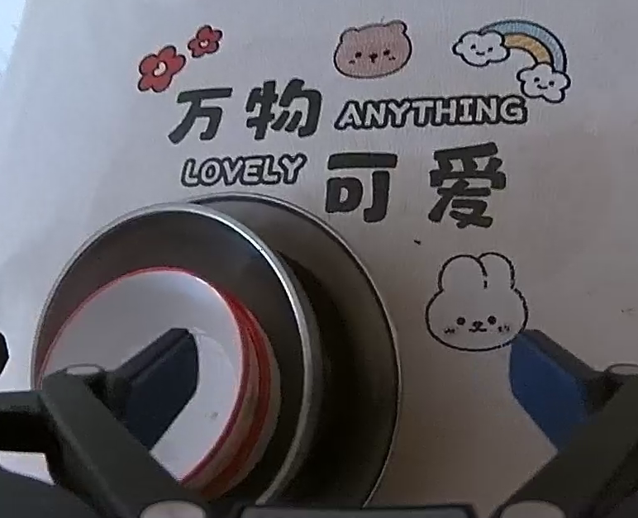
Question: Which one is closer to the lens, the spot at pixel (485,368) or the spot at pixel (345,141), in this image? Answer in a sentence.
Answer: Of the spot at pixel (345,141) and the spot at pixel (485,368), the one nearer the lens is the spot at pixel (485,368).

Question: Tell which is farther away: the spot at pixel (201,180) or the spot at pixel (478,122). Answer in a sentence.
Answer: Of the pair the spot at pixel (201,180) and the spot at pixel (478,122), the one farther out is the spot at pixel (201,180).

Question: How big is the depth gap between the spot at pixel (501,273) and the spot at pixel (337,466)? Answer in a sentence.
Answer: With the spot at pixel (337,466) set to zero depth, the spot at pixel (501,273) sits at 3.3 centimetres.

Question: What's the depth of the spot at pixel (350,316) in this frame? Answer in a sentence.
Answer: The camera is separated from the spot at pixel (350,316) by 22.0 centimetres.

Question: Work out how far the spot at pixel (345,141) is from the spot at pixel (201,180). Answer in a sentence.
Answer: The distance of the spot at pixel (345,141) from the spot at pixel (201,180) is about 7.6 centimetres.

